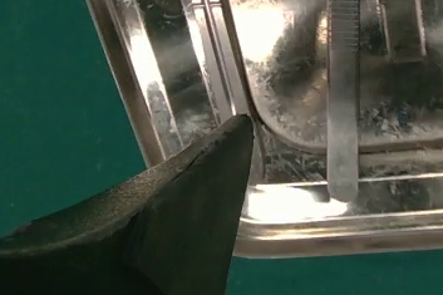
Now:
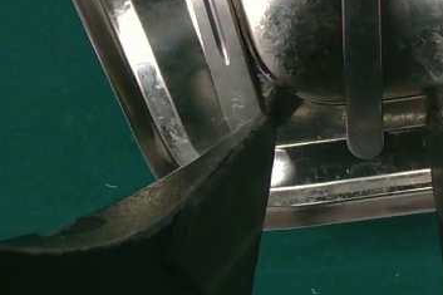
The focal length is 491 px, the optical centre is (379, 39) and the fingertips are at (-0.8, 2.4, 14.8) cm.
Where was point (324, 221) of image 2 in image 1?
[305, 253]
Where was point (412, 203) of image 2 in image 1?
[382, 242]
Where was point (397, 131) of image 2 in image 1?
[370, 180]
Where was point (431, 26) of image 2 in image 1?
[400, 96]
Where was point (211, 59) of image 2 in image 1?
[219, 112]
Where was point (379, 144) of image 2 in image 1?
[355, 190]
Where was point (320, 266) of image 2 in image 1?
out of view
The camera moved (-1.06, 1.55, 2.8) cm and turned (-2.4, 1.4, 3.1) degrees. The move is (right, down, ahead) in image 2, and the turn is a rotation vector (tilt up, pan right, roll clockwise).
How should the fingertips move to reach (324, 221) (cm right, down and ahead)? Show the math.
Same point in image 1: (305, 253)
Lens distortion: small
Corrected for the turn = (305, 253) rotated by (2.4, -1.4, -3.1) degrees = (305, 234)
Disparity in x = 305 - 324 = -19 px
Pixels from centre = 305 - 379 = -74 px
Depth = (focal length * move right - pixels from centre * move ahead) / disparity = (491 * (-1.06) - (-74) * 2.8) / (-19) = (-520.46 - (-207.2)) / (-19) = -313.26 / (-19) = 16.5 cm
Right of the camera = (x - centre x) * depth / focal length = (324 - 379) * 16.5 / 491 = -1.8 cm
Down from the camera = (y - centre y) * depth / focal length = (221 - 39) * 16.5 / 491 = 6.1 cm
From the fingertips = (right, down, depth) - fingertips = (-1.8, 6.1, 16.5) - (-0.8, 2.4, 14.8) = (-1.0, 3.7, 1.7) cm
Between the fingers? no
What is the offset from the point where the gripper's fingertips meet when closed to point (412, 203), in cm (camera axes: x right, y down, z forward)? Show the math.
Same point in image 1: (382, 242)
Lens distortion: small
Corrected for the turn = (382, 242) rotated by (2.4, -1.4, -3.1) degrees = (380, 218)
Disparity in x = 380 - 412 = -32 px
Pixels from centre = 380 - 379 = 1 px
Depth = (focal length * move right - pixels from centre * move ahead) / disparity = (491 * (-1.06) - 1 * 2.8) / (-32) = (-520.46 - 2.8) / (-32) = -523.26 / (-32) = 16.4 cm
Right of the camera = (x - centre x) * depth / focal length = (412 - 379) * 16.4 / 491 = 1.1 cm
Down from the camera = (y - centre y) * depth / focal length = (203 - 39) * 16.4 / 491 = 5.5 cm
From the fingertips = (right, down, depth) - fingertips = (1.1, 5.5, 16.4) - (-0.8, 2.4, 14.8) = (1.9, 3.1, 1.6) cm
Between the fingers? no
